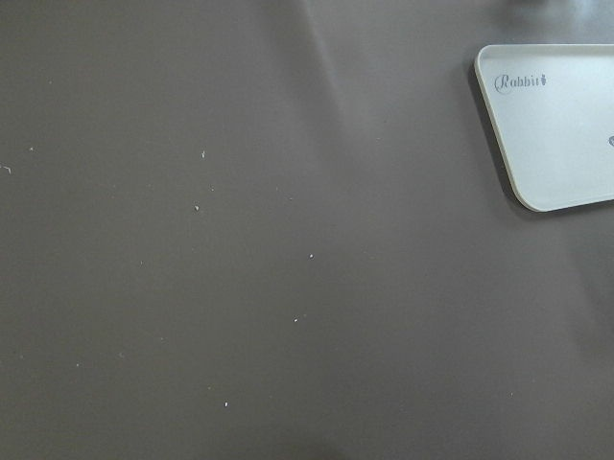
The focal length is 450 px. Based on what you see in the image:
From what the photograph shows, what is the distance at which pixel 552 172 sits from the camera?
0.552 metres

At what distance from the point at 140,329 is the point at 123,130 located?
18.3cm

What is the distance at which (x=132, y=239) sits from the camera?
39.4 cm

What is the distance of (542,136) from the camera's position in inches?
22.11

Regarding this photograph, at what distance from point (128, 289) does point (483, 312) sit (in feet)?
1.166

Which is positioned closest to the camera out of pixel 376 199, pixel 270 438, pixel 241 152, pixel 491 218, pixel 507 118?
pixel 270 438

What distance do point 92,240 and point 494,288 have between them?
406 mm

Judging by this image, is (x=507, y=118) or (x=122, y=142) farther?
(x=507, y=118)

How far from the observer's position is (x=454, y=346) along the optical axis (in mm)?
457

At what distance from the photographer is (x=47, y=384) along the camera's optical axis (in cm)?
34.9

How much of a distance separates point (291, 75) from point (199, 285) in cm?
24.5

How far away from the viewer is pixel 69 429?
0.346 meters

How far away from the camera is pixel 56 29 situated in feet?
1.382

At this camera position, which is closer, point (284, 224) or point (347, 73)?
point (284, 224)

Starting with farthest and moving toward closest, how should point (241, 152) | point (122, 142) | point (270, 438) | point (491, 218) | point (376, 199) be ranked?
point (491, 218), point (376, 199), point (241, 152), point (122, 142), point (270, 438)

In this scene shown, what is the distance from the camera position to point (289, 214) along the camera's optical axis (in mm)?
442

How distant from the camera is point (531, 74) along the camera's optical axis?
584 millimetres

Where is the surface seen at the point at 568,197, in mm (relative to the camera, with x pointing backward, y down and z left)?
(-547, -43, -320)

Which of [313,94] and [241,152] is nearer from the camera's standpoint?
[241,152]

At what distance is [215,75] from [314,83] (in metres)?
0.106

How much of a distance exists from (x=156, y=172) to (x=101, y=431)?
224mm

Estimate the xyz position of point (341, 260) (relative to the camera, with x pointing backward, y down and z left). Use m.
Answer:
(-0.445, 0.028, -0.033)

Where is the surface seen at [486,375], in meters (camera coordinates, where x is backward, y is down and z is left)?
(-0.459, 0.147, -0.184)
